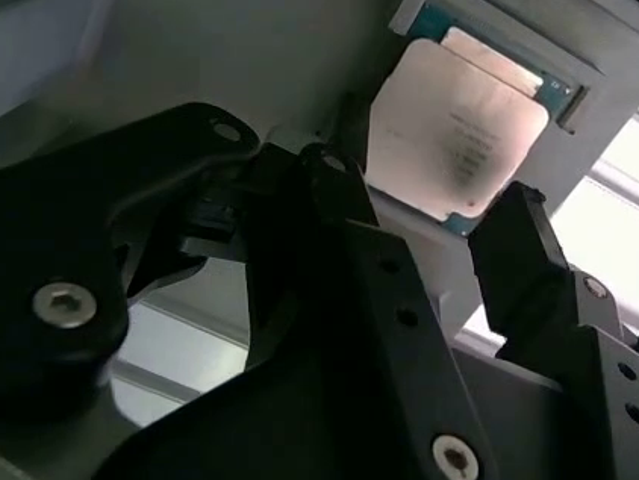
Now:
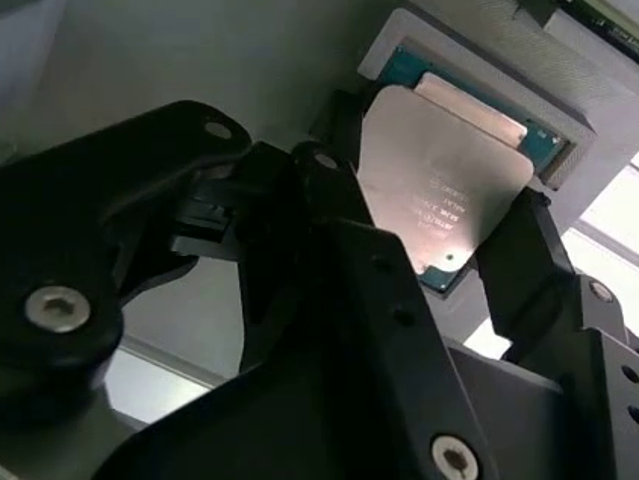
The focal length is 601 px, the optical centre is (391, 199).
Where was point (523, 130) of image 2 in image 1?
[538, 81]
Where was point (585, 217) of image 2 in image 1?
[596, 167]
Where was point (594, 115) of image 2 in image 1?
[604, 61]
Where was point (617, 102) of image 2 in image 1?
[624, 50]
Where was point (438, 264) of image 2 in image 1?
[460, 210]
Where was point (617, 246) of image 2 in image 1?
[630, 193]
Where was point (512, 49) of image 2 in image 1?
[527, 4]
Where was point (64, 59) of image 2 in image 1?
[118, 31]
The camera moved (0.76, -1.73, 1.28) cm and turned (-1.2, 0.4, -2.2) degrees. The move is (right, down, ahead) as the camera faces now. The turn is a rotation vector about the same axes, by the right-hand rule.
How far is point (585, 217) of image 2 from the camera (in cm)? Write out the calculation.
Same point in image 1: (596, 167)
Lens distortion: small
Corrected for the turn = (596, 167) rotated by (1.2, -0.4, 2.2) degrees = (593, 162)
Shift in y = 162 - 217 = -55 px
Pixels from centre = 162 - 199 = -37 px
Depth = (focal length × move down - pixels from centre × move ahead) / shift = (601 × (-1.73) - (-37) × 1.28) / (-55) = (-1039.73 - (-47.36)) / (-55) = -992.37 / (-55) = 18.0 cm
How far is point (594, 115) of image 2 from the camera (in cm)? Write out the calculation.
Same point in image 1: (604, 61)
Lens distortion: small
Corrected for the turn = (604, 61) rotated by (1.2, -0.4, 2.2) degrees = (606, 56)
Shift in y = 56 - 115 = -59 px
Pixels from centre = 56 - 199 = -143 px
Depth = (focal length × move down - pixels from centre × move ahead) / shift = (601 × (-1.73) - (-143) × 1.28) / (-59) = (-1039.73 - (-183.04)) / (-59) = -856.69 / (-59) = 14.5 cm
